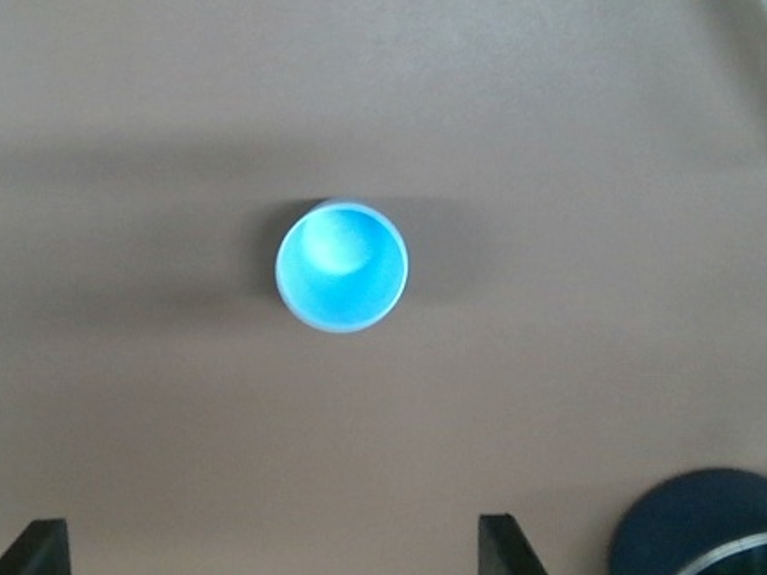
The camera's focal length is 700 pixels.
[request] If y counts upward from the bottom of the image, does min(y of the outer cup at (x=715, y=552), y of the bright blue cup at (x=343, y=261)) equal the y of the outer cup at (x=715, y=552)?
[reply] yes
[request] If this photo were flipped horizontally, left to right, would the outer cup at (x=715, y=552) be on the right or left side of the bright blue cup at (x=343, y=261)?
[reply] left
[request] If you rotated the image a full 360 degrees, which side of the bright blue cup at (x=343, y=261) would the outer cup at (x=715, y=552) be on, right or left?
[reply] right
